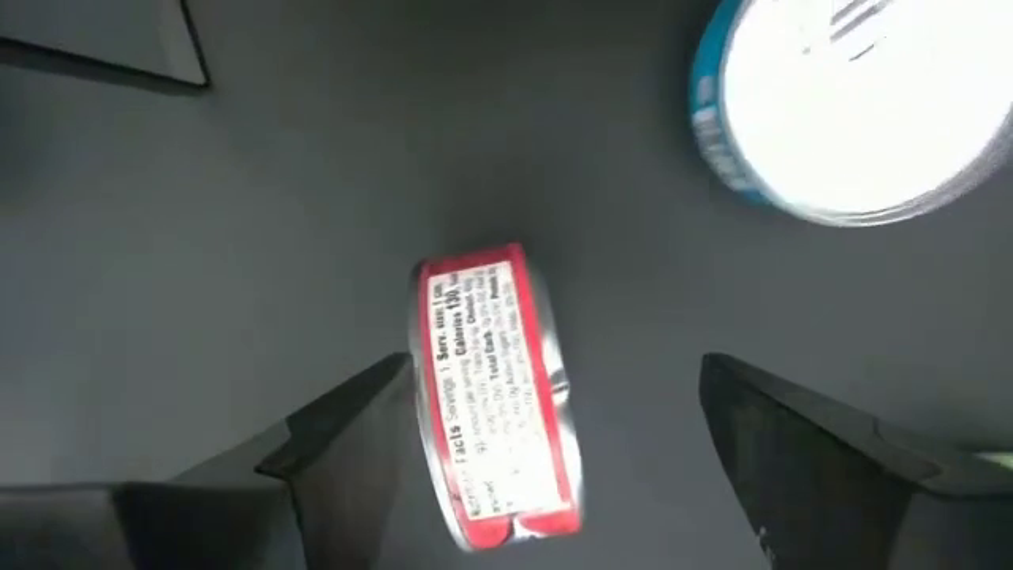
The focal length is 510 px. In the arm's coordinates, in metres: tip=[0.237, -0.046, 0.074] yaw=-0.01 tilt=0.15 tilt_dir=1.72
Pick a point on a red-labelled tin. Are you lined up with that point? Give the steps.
Red-labelled tin: at (491, 404)
Going straight down, the gripper lands at: (557, 374)
Error right in the picture ≈ -0.014 m
Error up in the picture ≈ -0.005 m
Picture right, in the arm's axes = (cos(yaw), sin(yaw)) = (cos(-0.01), sin(-0.01)) = (1.000, -0.010)
Picture up, in the arm's axes = (-sin(yaw), cos(yaw)) = (0.010, 1.000)
Move = error right * picture right + error up * picture up = -0.014 * (1.000, -0.010) + (-0.005) * (0.010, 1.000) = (-0.014, -0.005) m
Goal = tip + move = (0.237, -0.046) + (-0.014, -0.005) = (0.223, -0.051) m
Distance to move = sqrt((-0.014)^2 + (-0.005)^2) = 0.015 m
Lined up (within 0.02 m)? 0.015 < 0.02, so yes
